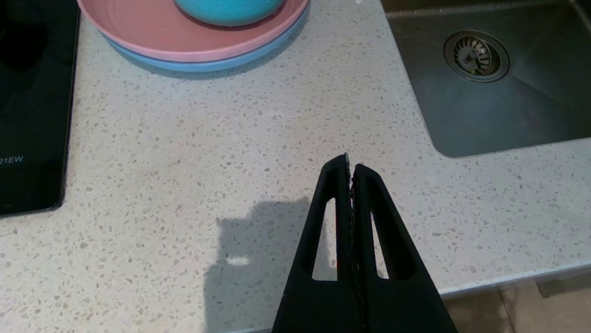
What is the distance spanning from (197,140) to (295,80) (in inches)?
3.91

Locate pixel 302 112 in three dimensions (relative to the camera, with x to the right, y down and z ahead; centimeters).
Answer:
(0.6, -4.4, 30.8)

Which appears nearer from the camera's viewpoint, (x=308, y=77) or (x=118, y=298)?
(x=118, y=298)

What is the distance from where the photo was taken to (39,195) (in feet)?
0.864

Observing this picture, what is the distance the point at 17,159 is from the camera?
277mm

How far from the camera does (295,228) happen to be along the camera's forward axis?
258 millimetres

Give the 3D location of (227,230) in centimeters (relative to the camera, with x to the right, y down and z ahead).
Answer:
(-4.7, 4.5, 25.7)

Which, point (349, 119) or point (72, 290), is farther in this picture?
point (349, 119)

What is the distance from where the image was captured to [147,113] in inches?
11.95

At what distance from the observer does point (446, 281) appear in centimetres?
24.1

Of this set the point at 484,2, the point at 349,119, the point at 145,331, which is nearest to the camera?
the point at 145,331

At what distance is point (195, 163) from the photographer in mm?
282

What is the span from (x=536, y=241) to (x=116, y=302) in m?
0.293

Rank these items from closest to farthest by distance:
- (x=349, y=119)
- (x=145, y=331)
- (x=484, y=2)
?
(x=145, y=331) → (x=349, y=119) → (x=484, y=2)

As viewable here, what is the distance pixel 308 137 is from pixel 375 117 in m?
0.060

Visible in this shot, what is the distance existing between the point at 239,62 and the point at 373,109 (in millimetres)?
120

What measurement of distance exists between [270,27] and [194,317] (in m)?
0.244

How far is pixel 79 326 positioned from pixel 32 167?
0.405 feet

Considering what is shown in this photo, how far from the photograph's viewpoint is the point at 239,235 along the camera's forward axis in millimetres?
256

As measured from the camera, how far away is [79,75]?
0.321m

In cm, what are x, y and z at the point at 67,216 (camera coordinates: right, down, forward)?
(-15.9, 3.5, 26.0)

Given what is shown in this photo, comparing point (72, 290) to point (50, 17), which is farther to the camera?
point (50, 17)

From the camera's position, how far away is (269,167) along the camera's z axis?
11.08 inches
